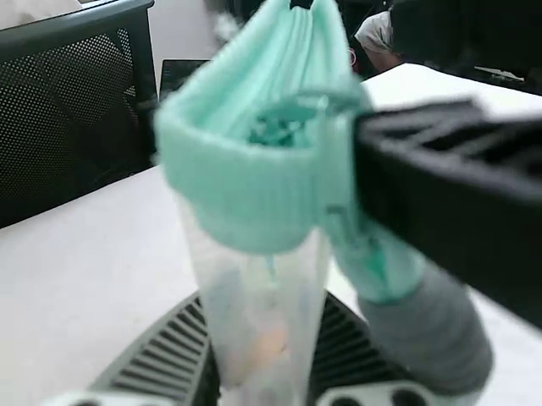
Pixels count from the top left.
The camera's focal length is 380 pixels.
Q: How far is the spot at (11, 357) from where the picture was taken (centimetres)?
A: about 28.5 centimetres
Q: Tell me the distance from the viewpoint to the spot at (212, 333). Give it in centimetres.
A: about 9.2 centimetres
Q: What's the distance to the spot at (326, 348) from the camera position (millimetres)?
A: about 87 millimetres
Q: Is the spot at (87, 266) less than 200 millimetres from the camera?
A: no
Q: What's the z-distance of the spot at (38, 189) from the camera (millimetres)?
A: about 596 millimetres
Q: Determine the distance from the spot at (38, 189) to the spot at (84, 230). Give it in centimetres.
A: about 25.7 centimetres
